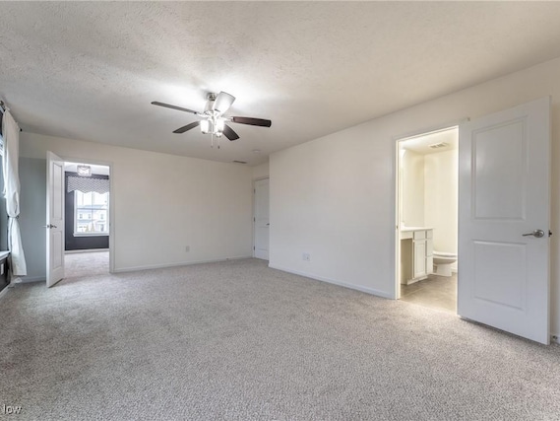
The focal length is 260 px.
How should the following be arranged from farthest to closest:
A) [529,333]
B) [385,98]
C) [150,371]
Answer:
[385,98] > [529,333] > [150,371]

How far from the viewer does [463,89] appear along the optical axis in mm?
2692

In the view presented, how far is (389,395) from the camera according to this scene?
1527 mm

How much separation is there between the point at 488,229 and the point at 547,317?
2.65ft

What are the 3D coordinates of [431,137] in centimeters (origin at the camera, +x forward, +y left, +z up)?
(406, -241, 116)

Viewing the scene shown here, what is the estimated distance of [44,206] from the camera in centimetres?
439

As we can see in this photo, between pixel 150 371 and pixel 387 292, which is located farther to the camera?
pixel 387 292

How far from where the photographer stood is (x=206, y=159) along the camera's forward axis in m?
5.96

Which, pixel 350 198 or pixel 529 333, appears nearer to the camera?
pixel 529 333

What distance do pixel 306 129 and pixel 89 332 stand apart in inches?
141

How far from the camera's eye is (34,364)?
1859 mm

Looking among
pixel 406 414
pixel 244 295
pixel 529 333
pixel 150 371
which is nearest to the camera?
pixel 406 414

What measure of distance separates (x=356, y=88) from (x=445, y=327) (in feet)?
8.29

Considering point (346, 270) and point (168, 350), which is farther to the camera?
point (346, 270)

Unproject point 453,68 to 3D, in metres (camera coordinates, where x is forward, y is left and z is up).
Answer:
(2.29, -1.56, 1.27)

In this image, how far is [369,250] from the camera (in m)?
3.57

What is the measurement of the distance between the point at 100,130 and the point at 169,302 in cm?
291

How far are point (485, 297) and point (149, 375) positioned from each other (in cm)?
297

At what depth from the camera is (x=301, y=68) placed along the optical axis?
90.9 inches

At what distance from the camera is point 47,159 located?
3.89 metres

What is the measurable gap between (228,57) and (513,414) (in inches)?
119

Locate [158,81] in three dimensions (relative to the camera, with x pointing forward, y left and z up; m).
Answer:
(2.51, 1.18, 1.26)

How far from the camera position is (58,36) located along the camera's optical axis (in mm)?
1910
